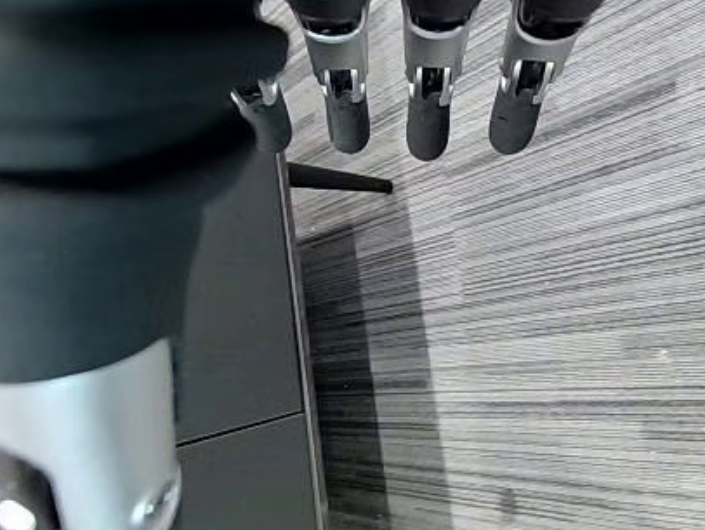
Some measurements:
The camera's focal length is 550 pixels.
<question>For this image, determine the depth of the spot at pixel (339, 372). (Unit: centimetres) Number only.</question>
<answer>101.4</answer>
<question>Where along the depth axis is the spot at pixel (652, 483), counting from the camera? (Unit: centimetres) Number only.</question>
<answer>60.6</answer>
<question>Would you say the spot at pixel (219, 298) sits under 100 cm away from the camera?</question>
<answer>yes</answer>
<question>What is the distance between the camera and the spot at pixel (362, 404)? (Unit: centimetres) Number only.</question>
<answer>96.9</answer>
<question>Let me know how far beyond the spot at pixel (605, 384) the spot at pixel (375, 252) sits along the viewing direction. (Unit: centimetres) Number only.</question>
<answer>29.8</answer>
